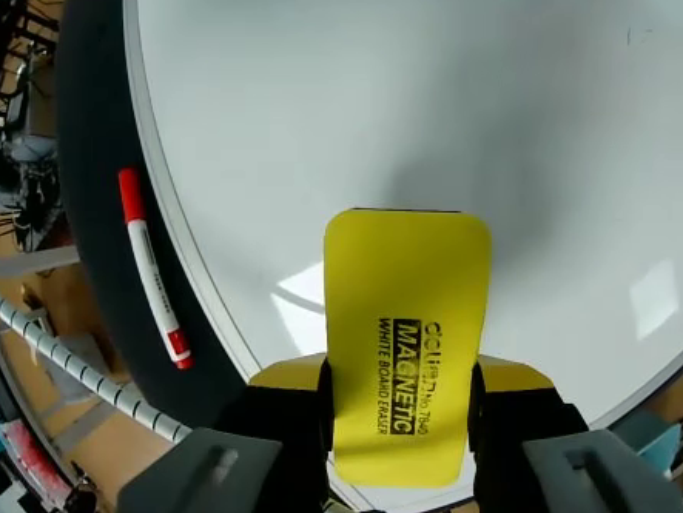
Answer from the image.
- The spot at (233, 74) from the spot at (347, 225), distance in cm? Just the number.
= 14.7
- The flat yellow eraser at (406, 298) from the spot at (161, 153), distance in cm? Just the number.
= 18.7
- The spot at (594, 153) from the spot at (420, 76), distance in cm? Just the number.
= 11.5
